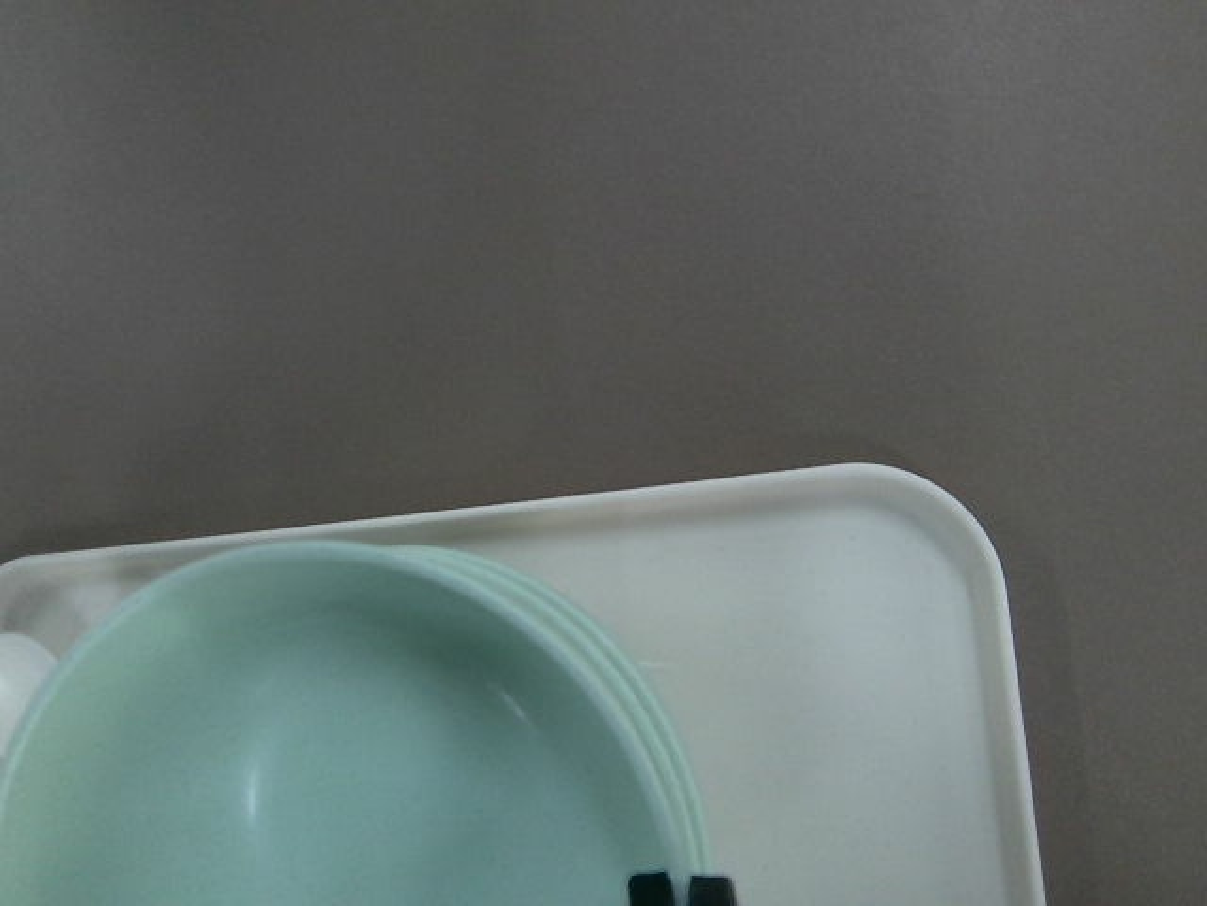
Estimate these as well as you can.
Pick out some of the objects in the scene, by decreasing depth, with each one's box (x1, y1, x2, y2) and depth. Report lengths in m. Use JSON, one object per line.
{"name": "white round object", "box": [0, 632, 55, 759], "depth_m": 0.252}
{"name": "white tray", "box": [0, 464, 1043, 906], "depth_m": 0.227}

